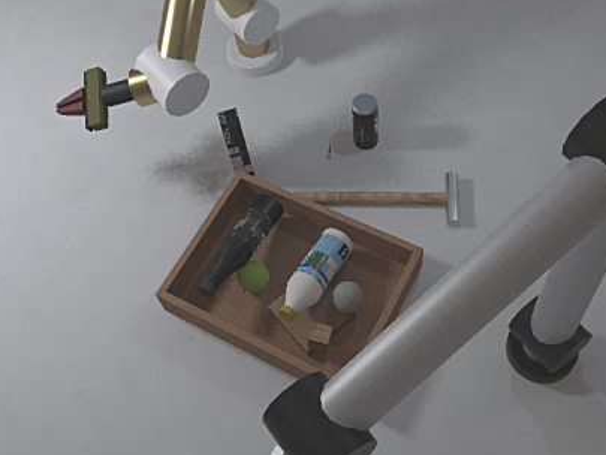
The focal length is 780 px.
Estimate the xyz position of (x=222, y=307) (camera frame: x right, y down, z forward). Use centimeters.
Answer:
(-15.4, 15.2, 149.6)

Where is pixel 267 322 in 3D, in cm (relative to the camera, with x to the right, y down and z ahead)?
(-6.7, 17.7, 147.4)

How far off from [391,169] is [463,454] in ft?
1.89

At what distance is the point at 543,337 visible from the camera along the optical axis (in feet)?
4.14

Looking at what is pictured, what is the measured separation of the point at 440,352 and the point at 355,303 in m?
0.55

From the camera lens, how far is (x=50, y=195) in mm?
1660

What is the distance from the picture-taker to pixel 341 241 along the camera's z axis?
1.46 m

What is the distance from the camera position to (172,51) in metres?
1.40

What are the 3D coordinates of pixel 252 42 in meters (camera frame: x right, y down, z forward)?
(-0.110, -0.399, 1.664)

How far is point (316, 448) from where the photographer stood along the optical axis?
857mm

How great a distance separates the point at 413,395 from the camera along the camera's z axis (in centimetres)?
138.7

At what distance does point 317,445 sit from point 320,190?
2.648 ft

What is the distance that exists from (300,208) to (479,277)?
72.5 cm

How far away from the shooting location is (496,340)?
1.42 metres

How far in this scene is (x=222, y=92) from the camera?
175.0cm

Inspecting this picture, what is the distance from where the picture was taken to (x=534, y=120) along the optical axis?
5.366ft
